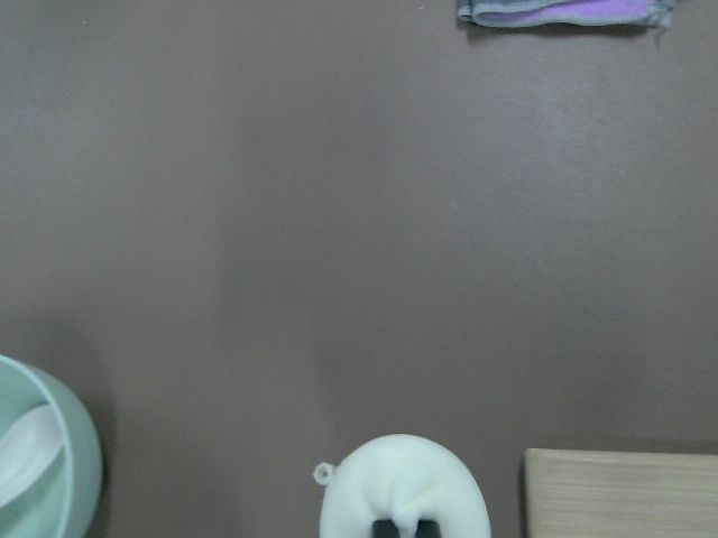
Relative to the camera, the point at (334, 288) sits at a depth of 0.309 metres.
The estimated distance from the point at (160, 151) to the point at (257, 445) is 0.204 metres.
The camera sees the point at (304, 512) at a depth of 0.285 metres.
